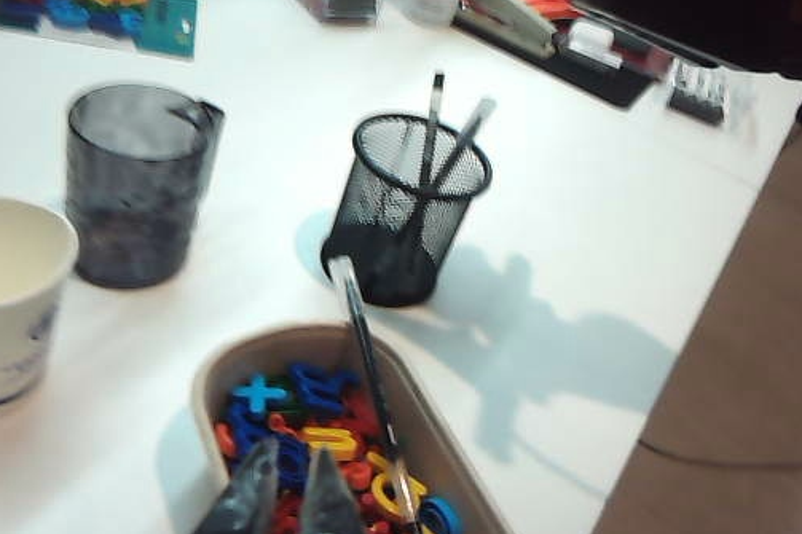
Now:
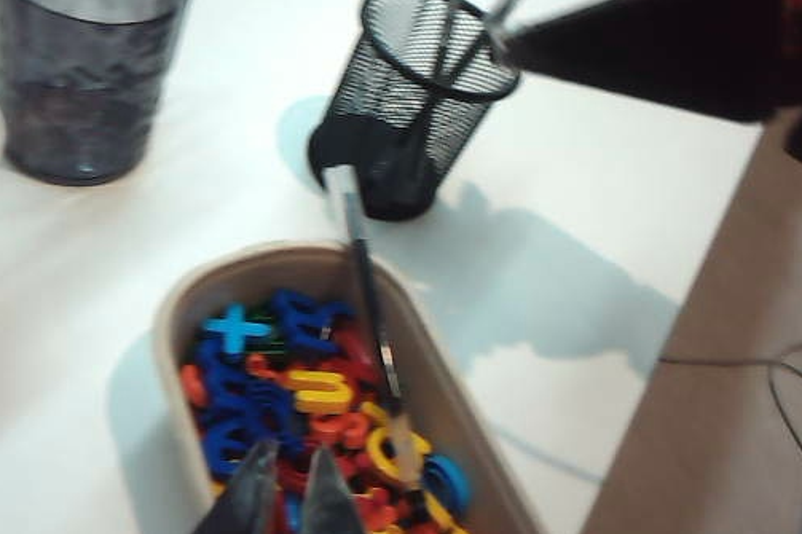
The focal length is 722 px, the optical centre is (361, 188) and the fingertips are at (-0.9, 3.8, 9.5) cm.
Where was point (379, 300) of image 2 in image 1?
[377, 366]
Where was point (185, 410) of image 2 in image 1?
[219, 459]
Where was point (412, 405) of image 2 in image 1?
[410, 455]
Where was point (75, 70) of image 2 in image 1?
[130, 197]
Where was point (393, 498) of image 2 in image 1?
[394, 531]
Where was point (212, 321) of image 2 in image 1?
[240, 388]
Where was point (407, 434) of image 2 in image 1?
[405, 477]
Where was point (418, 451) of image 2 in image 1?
[416, 493]
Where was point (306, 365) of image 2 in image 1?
[319, 423]
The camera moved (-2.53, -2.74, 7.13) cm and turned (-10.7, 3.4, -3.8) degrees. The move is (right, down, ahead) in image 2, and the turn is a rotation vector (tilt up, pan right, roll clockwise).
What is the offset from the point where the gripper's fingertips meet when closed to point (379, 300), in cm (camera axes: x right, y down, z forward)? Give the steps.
Same point in image 1: (377, 366)
Lens distortion: small
With the camera's turn undone = (377, 366) rotated by (10.7, -3.4, 3.8) degrees = (327, 227)
Shift in y = 227 - 300 = -73 px
Pixels from centre = 227 - 188 = 39 px
Depth = (focal length * move down - pixels from centre * move ahead) / shift = (722 * (-2.74) - 39 * 7.13) / (-73) = (-1978.28 - 278.07) / (-73) = -2256.35 / (-73) = 30.9 cm
Right of the camera = (x - centre x) * depth / focal length = (379 - 361) * 30.9 / 722 = 0.8 cm
Down from the camera = (y - centre y) * depth / focal length = (300 - 188) * 30.9 / 722 = 4.8 cm
From the fingertips = (right, down, depth) - fingertips = (0.8, 4.8, 30.9) - (-0.9, 3.8, 9.5) = (1.7, 1.0, 21.4) cm
Between the fingers? no
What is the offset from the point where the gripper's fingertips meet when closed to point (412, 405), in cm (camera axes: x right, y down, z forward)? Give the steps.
Same point in image 1: (410, 455)
Lens distortion: small
With the camera's turn undone = (410, 455) rotated by (10.7, -3.4, 3.8) degrees = (353, 311)
Shift in y = 311 - 405 = -94 px
Pixels from centre = 311 - 188 = 123 px
Depth = (focal length * move down - pixels from centre * move ahead) / shift = (722 * (-2.74) - 123 * 7.13) / (-94) = (-1978.28 - 876.99) / (-94) = -2855.27 / (-94) = 30.4 cm
Right of the camera = (x - centre x) * depth / focal length = (412 - 361) * 30.4 / 722 = 2.1 cm
Down from the camera = (y - centre y) * depth / focal length = (405 - 188) * 30.4 / 722 = 9.1 cm
From the fingertips = (right, down, depth) - fingertips = (2.1, 9.1, 30.4) - (-0.9, 3.8, 9.5) = (3.0, 5.3, 20.9) cm
Between the fingers? no
